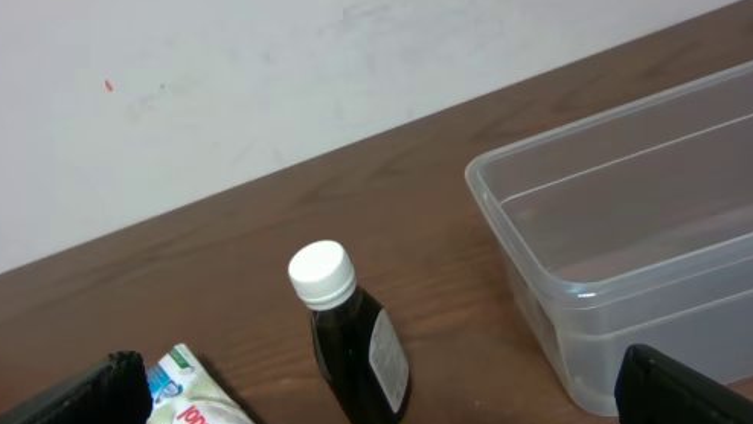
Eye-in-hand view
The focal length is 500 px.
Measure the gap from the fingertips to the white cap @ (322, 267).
Distance is 14.3 centimeters.
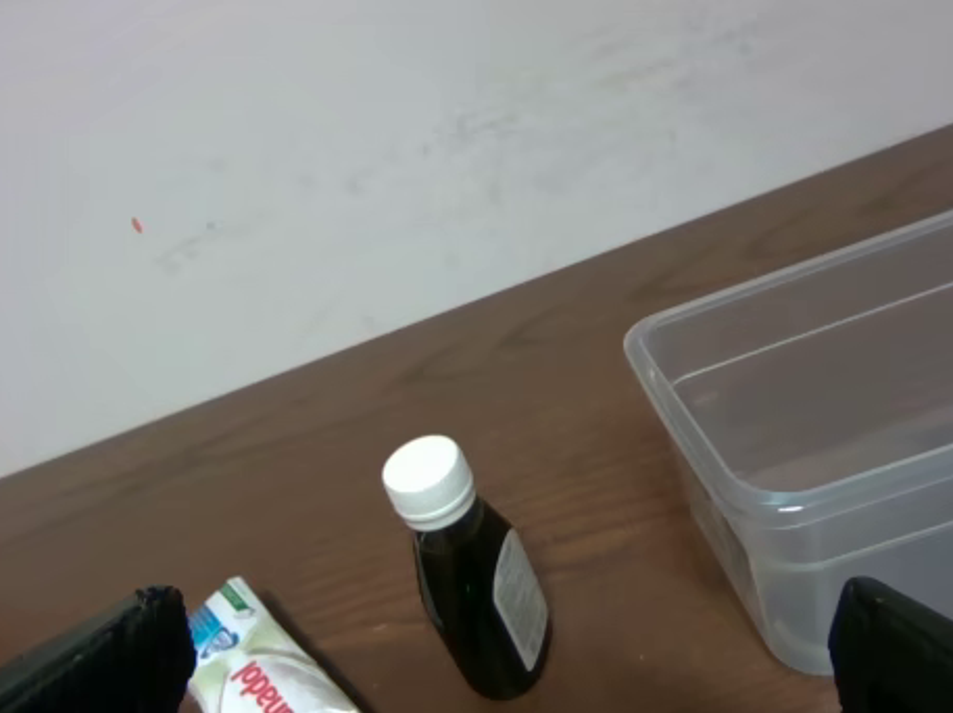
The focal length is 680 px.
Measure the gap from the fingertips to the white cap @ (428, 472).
Distance is 14.4 centimeters.
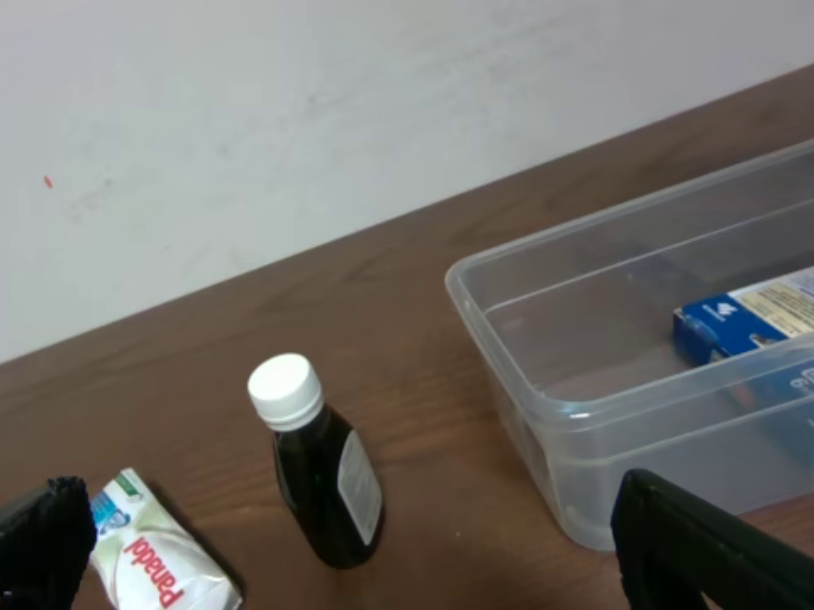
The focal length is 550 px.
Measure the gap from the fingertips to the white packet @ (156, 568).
Distance is 22.5 centimeters.
